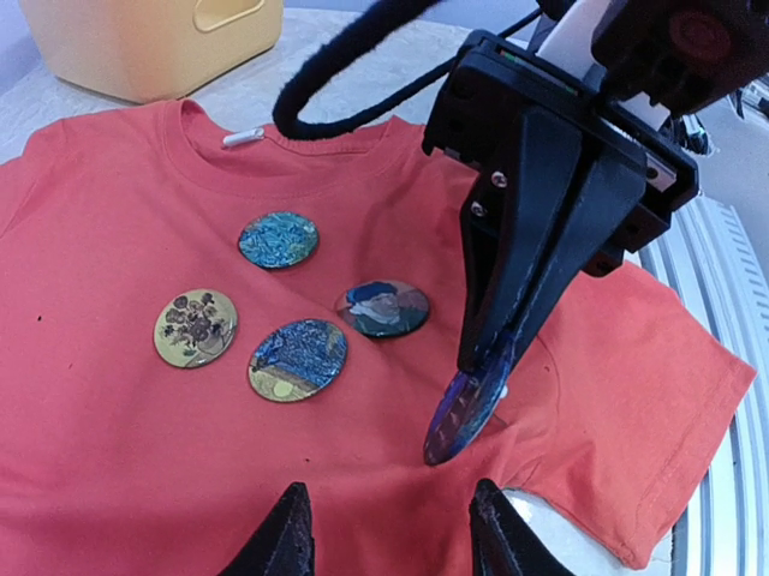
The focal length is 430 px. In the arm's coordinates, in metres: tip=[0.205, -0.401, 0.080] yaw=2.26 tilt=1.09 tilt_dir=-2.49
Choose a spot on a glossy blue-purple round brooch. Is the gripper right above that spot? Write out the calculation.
Glossy blue-purple round brooch: pixel (463, 414)
Going straight down, the gripper lands at: (379, 522)
Offset right in the picture ≈ 0.020 m
Offset up in the picture ≈ 0.023 m
Picture right, in the arm's axes = (cos(yaw), sin(yaw)) = (cos(2.26), sin(2.26)) = (-0.636, 0.772)
Picture up, in the arm's axes = (-sin(yaw), cos(yaw)) = (-0.772, -0.636)
Move = offset right · picture right + offset up · picture up = 0.020 · (-0.636, 0.772) + 0.023 · (-0.772, -0.636) = (-0.030, 0.001) m
New position = tip + move = (0.205, -0.401) + (-0.030, 0.001) = (0.175, -0.400) m
Distance to move = √((-0.030)² + 0.001²) = 0.030 m
Lined up (within 0.02 m)? 0.030 ≥ 0.02, so no
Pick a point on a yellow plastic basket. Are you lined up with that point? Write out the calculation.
Yellow plastic basket: pixel (145, 49)
Going straight down, the gripper lands at: (379, 522)
Offset right in the picture ≈ -0.184 m
Offset up in the picture ≈ 0.291 m
Picture right, in the arm's axes = (cos(yaw), sin(yaw)) = (cos(2.26), sin(2.26)) = (-0.636, 0.772)
Picture up, in the arm's axes = (-sin(yaw), cos(yaw)) = (-0.772, -0.636)
Move = offset right · picture right + offset up · picture up = -0.184 · (-0.636, 0.772) + 0.291 · (-0.772, -0.636) = (-0.108, -0.327) m
New position = tip + move = (0.205, -0.401) + (-0.108, -0.327) = (0.097, -0.728) m
Distance to move = √((-0.108)² + (-0.327)²) = 0.344 m
Lined up (within 0.02 m)? 0.344 ≥ 0.02, so no
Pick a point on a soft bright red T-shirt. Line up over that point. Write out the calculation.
Soft bright red T-shirt: pixel (121, 481)
Going straight down, the gripper lands at: (379, 522)
Offset right in the picture ≈ -0.110 m
Offset up in the picture ≈ 0.006 m
Picture right, in the arm's axes = (cos(yaw), sin(yaw)) = (cos(2.26), sin(2.26)) = (-0.636, 0.772)
Picture up, in the arm's axes = (-sin(yaw), cos(yaw)) = (-0.772, -0.636)
Move = offset right · picture right + offset up · picture up = -0.110 · (-0.636, 0.772) + 0.006 · (-0.772, -0.636) = (0.065, -0.089) m
New position = tip + move = (0.205, -0.401) + (0.065, -0.089) = (0.270, -0.490) m
Distance to move = √(0.065² + (-0.089)²) = 0.110 m
Lined up before the move (within 0.02 m)? 0.110 ≥ 0.02, so no
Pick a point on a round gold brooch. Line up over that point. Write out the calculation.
Round gold brooch: pixel (195, 328)
Going straight down, the gripper lands at: (379, 522)
Offset right in the picture ≈ -0.088 m
Offset up in the picture ≈ 0.084 m
Picture right, in the arm's axes = (cos(yaw), sin(yaw)) = (cos(2.26), sin(2.26)) = (-0.636, 0.772)
Picture up, in the arm's axes = (-sin(yaw), cos(yaw)) = (-0.772, -0.636)
Move = offset right · picture right + offset up · picture up = -0.088 · (-0.636, 0.772) + 0.084 · (-0.772, -0.636) = (-0.009, -0.121) m
New position = tip + move = (0.205, -0.401) + (-0.009, -0.121) = (0.196, -0.522) m
Distance to move = √((-0.009)² + (-0.121)²) = 0.121 m
Lined up before the move (within 0.02 m)? 0.121 ≥ 0.02, so no
